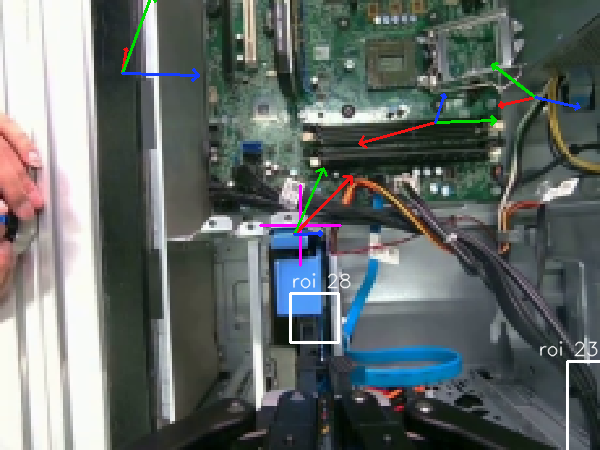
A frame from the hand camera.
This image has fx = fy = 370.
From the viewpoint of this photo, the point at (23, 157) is 13.2 in away.
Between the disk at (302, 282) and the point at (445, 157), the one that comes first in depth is the disk at (302, 282).
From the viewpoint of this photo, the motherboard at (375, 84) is 12.3 in away.
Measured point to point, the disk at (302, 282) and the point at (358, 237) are 6.5 in apart.
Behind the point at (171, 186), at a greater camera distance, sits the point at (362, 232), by 5.6 in.
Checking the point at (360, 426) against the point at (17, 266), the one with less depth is the point at (360, 426).
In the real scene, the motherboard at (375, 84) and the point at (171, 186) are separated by 8.1 in, point to point.
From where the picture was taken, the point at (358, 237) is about 12.9 in away.
